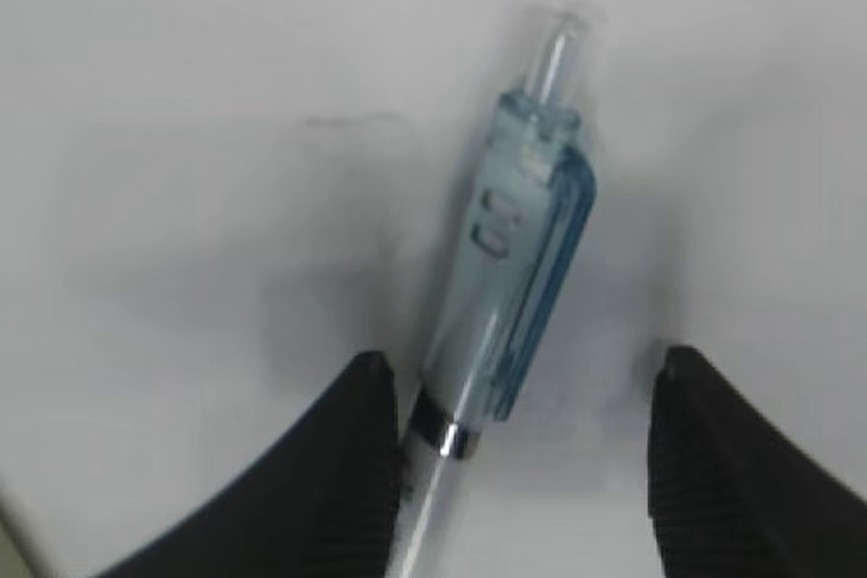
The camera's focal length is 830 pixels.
In camera terms, does the TCP go up or down to point at the blue pen at x=509, y=284? Answer in a sentence.
Move up in the image.
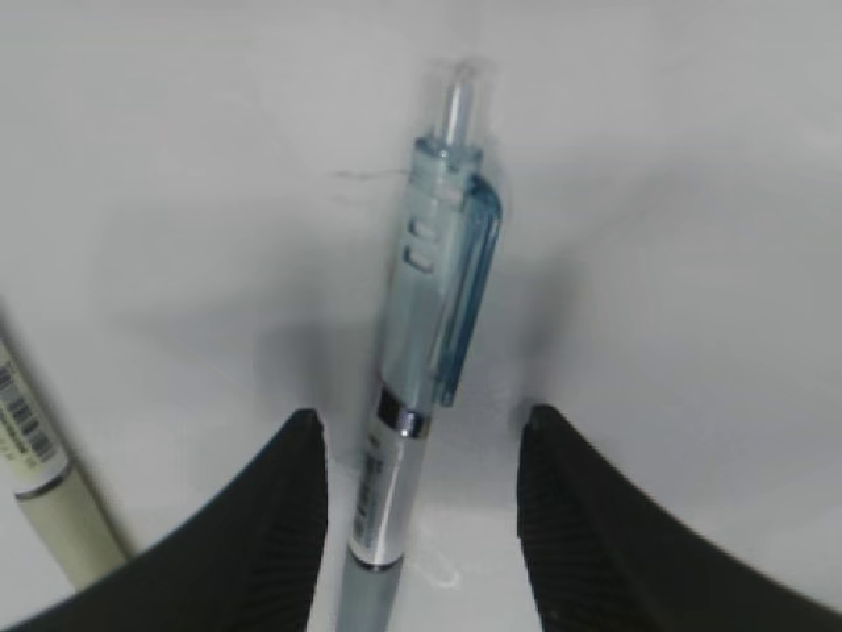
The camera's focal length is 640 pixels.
In camera terms, does the TCP go up or down to point at the cream pen at x=40, y=487? Answer in a sentence.
Move down in the image.
